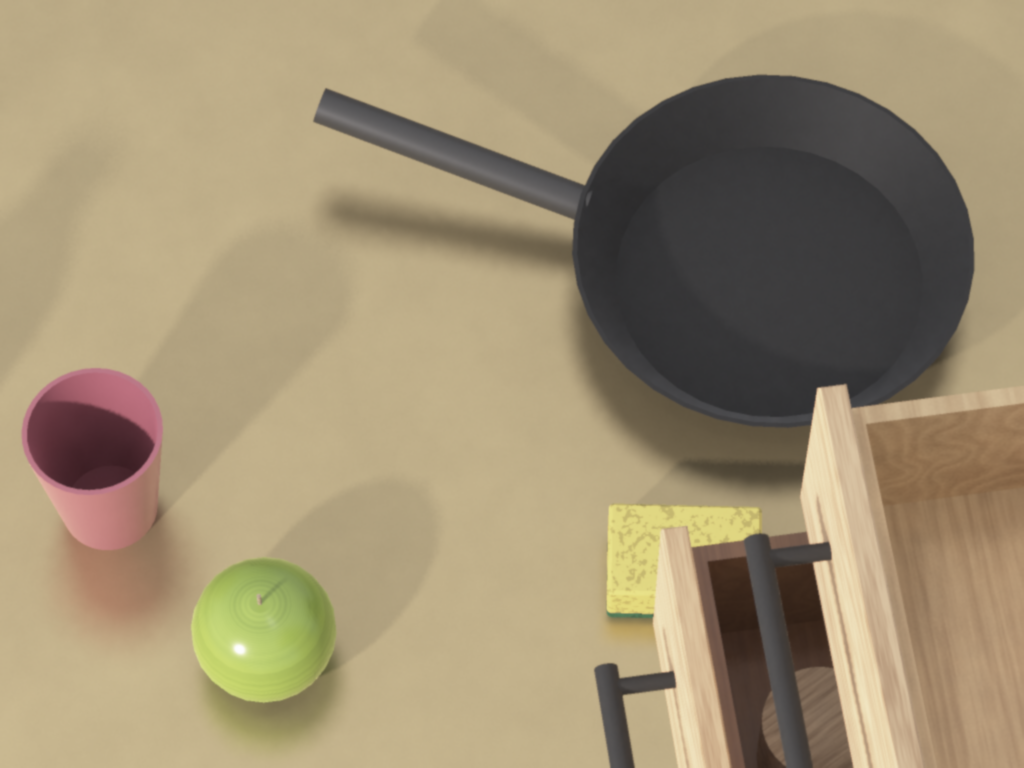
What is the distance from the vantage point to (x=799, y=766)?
152.3 cm

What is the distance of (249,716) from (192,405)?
0.203 m

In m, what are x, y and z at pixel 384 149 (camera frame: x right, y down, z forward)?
(-0.079, -0.145, 2.301)

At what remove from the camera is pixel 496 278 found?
2.260 metres

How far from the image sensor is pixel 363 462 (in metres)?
2.205

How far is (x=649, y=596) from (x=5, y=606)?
0.375 meters

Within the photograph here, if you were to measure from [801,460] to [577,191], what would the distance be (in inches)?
8.28

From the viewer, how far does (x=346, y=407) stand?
2221 millimetres

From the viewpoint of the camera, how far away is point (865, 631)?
1503 mm

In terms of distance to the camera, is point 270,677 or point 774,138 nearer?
point 270,677

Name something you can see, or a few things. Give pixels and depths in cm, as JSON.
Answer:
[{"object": "pan", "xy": [745, 241], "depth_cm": 226.7}]

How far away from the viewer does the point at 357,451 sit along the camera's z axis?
7.244 feet

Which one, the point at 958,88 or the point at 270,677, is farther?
the point at 958,88

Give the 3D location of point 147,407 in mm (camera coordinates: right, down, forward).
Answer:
(-207, 13, 2119)

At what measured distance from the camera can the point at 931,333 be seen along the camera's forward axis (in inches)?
87.17

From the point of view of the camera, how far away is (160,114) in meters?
2.312

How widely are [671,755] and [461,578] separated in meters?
0.163
